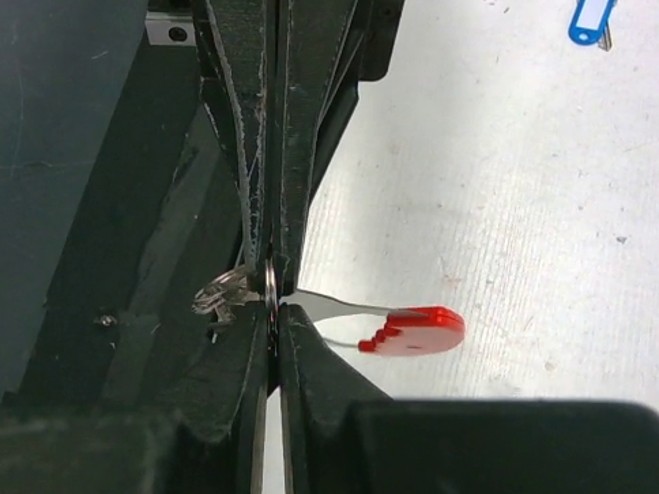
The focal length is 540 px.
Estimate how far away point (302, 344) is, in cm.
10.9
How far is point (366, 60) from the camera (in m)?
0.170
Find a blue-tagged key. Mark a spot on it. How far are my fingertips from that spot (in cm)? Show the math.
Where the fingertips would meet: at (271, 316), depth ≈ 14.9 cm
Blue-tagged key: at (588, 29), depth ≈ 37.5 cm
Ahead = object depth − fingertip depth = 37.5 − 14.9 = 22.6 cm
Right of the fingertips ≈ 22.0 cm
Down from the fingertips ≈ -17.4 cm
Total distance = √(ahead² + right² + down²) = √(22.6² + 22.0² + (-17.4)²) = 36.0 cm
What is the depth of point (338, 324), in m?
0.356
